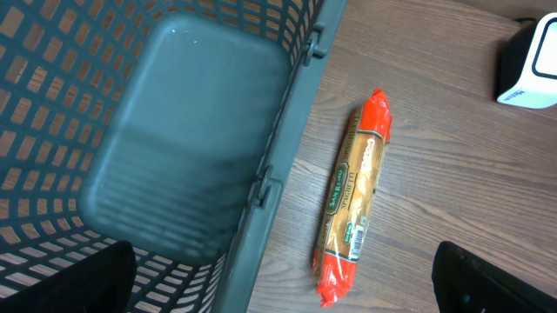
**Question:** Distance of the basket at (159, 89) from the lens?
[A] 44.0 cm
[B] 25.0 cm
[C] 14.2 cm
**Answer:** [A]

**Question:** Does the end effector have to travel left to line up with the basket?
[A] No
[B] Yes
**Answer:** [B]

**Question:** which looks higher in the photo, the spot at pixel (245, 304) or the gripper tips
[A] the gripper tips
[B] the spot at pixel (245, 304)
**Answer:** [A]

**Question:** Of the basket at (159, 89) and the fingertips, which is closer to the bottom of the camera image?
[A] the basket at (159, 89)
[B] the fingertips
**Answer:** [B]

